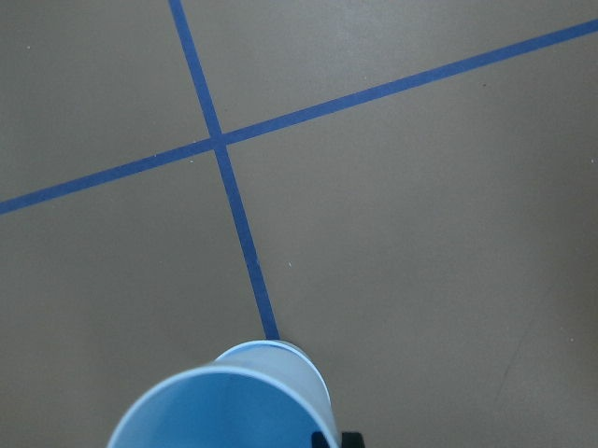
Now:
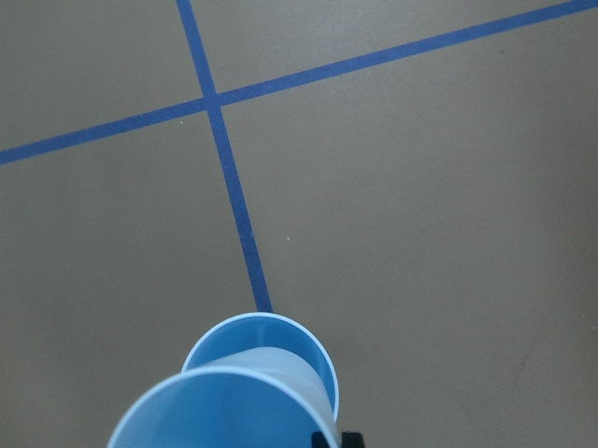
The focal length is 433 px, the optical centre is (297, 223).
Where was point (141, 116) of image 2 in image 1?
[155, 156]
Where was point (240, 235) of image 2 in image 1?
[247, 262]
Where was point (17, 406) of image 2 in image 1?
[56, 419]
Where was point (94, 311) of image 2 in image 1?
[120, 333]
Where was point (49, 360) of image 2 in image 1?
[83, 378]
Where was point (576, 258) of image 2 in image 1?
[554, 276]
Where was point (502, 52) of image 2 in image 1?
[483, 86]
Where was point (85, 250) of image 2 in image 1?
[110, 279]
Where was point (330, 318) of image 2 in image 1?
[329, 336]
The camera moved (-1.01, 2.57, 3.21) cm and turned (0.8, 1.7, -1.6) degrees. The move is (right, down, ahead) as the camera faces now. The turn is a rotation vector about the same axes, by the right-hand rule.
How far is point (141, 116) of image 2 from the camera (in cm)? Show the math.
In image 1: (155, 156)
Lens distortion: small
With the camera's turn undone = (155, 156) rotated by (-0.8, -1.7, 1.6) degrees = (143, 157)
Disparity in y = 157 − 116 = 41 px
Pixels from centre = 157 − 223 = -66 px
Depth = (focal length × move down − pixels from centre × move ahead) / disparity = (433 × 2.57 − (-66) × 3.21) / 41 = (1112.81 − (-211.86)) / 41 = 1324.67 / 41 = 32.3 cm
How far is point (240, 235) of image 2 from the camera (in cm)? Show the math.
In image 1: (247, 262)
Lens distortion: small
With the camera's turn undone = (247, 262) rotated by (-0.8, -1.7, 1.6) degrees = (233, 267)
Disparity in y = 267 − 235 = 32 px
Pixels from centre = 267 − 223 = 44 px
Depth = (focal length × move down − pixels from centre × move ahead) / disparity = (433 × 2.57 − 44 × 3.21) / 32 = (1112.81 − 141.24) / 32 = 971.57 / 32 = 30.4 cm
